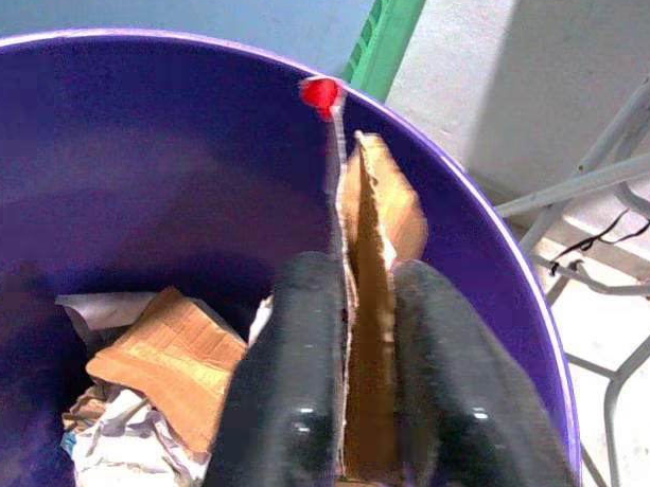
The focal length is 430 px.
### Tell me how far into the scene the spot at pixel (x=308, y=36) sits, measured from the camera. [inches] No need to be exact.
12

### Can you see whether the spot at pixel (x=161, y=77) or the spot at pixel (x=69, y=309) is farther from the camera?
spot at pixel (x=69, y=309)

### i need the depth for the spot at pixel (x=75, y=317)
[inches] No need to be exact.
12

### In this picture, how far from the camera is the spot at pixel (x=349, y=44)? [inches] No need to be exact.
13

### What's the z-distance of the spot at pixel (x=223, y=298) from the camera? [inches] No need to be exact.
15

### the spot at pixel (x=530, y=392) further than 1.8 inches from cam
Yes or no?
yes

